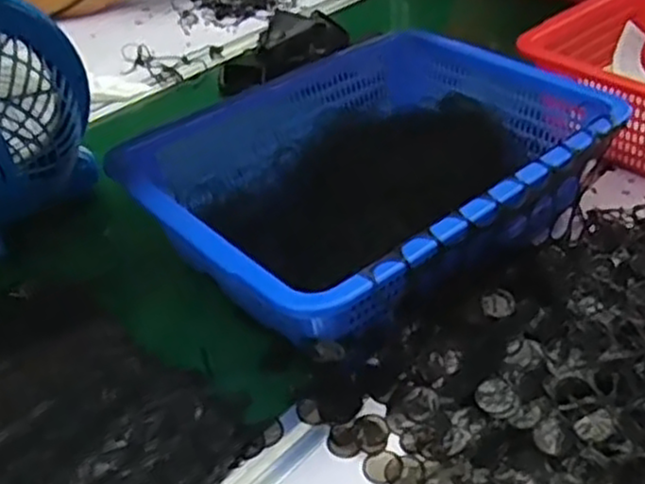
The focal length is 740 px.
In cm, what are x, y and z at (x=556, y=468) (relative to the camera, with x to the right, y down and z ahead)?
(15.9, 15.3, 49.6)

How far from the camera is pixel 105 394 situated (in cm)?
57.0

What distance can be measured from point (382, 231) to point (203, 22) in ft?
1.946

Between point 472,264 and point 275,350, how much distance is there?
0.566 ft

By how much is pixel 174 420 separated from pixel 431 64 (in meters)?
0.452

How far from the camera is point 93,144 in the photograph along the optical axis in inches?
36.95

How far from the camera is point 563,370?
52.1 cm

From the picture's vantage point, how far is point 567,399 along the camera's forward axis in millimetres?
508

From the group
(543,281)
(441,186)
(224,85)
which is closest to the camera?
(543,281)

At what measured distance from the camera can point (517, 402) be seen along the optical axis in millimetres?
514

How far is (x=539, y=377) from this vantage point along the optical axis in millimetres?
535

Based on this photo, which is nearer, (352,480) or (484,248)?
(352,480)

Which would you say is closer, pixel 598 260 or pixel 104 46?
pixel 598 260

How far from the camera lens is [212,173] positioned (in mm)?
720

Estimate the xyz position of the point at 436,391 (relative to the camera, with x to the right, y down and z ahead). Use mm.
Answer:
(85, 111, 549)

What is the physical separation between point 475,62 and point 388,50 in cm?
10.2

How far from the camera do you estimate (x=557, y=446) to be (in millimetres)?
495

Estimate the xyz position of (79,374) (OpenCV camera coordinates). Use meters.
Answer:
(-0.184, 0.101, 0.573)

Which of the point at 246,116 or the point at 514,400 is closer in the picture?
the point at 514,400

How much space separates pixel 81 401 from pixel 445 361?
0.908 feet

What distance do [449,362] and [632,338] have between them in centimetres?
14.4

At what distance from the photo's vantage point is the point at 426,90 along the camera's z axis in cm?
79.8

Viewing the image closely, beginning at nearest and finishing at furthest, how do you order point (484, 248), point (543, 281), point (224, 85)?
1. point (484, 248)
2. point (543, 281)
3. point (224, 85)
